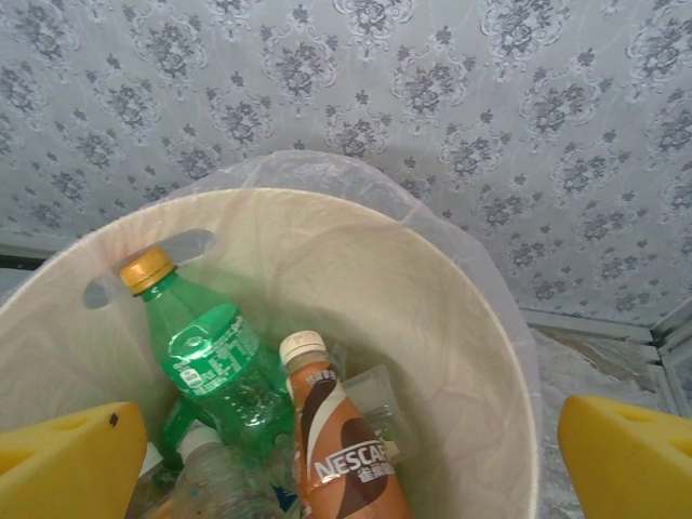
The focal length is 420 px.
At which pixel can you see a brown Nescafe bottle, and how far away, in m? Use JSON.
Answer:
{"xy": [340, 454], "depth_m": 0.236}

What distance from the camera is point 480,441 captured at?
23.9cm

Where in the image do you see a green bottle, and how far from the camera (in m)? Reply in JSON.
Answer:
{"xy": [211, 362], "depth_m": 0.259}

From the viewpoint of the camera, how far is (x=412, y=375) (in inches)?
12.74

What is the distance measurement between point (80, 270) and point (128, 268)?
0.088ft

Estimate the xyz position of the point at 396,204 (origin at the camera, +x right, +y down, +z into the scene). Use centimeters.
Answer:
(3.0, -3.3, 25.7)

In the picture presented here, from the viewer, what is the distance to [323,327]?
367mm

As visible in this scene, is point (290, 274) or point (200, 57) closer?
point (290, 274)

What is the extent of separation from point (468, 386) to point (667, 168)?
1.078 feet

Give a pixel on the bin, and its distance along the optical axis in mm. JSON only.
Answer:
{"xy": [433, 314], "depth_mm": 274}

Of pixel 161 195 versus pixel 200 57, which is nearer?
pixel 200 57

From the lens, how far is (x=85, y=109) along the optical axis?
0.43 metres

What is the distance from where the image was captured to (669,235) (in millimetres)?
474

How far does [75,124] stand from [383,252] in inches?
15.17

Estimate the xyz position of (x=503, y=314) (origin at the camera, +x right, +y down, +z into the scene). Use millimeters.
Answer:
(82, 29, 223)

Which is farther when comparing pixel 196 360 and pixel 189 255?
pixel 189 255

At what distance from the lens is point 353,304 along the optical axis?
0.33m

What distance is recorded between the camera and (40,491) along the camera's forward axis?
0.06m

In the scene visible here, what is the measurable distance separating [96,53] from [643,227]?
0.59 metres

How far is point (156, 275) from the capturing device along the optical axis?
0.26 meters
